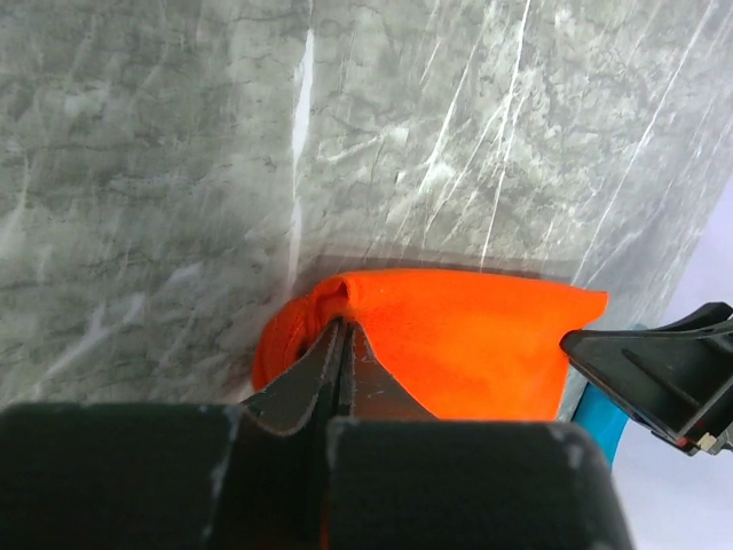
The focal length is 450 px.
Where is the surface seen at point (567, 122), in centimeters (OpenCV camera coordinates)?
(9.9, -7.6, 21.8)

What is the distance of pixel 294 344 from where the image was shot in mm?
141

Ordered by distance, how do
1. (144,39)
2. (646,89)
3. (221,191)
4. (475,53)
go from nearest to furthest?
(144,39), (221,191), (475,53), (646,89)

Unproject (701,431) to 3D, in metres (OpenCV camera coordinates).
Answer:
(0.192, 0.088, 0.253)

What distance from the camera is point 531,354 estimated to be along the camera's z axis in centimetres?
26.5

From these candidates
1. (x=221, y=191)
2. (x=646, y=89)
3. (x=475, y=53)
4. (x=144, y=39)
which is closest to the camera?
(x=144, y=39)

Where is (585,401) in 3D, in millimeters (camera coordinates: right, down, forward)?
(228, 128, 460)

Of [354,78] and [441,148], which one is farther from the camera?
[441,148]

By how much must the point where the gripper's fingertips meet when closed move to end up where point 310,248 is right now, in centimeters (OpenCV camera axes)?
(-1.1, -2.7, -0.9)

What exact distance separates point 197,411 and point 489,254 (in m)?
0.199

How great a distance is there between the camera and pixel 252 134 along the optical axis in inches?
4.44

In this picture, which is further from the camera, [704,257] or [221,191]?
[704,257]

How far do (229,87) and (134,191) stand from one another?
33mm

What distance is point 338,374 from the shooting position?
0.331ft

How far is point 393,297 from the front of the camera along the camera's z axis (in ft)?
0.557

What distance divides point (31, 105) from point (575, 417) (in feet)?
1.679

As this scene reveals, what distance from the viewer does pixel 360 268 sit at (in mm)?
160

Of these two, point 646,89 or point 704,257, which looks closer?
point 646,89

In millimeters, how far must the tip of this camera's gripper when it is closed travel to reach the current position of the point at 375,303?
18

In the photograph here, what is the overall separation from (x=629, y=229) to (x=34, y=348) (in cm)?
38.4

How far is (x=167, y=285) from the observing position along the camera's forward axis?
113 millimetres

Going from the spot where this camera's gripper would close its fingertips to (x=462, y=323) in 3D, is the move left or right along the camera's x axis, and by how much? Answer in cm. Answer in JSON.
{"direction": "right", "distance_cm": 5.1}

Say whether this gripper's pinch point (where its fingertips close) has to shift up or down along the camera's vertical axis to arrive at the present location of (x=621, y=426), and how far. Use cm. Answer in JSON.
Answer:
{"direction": "down", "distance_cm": 17.1}

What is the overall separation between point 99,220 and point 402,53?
0.096 m

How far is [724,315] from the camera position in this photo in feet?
0.986

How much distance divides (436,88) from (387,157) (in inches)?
1.16

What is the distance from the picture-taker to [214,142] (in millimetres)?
107
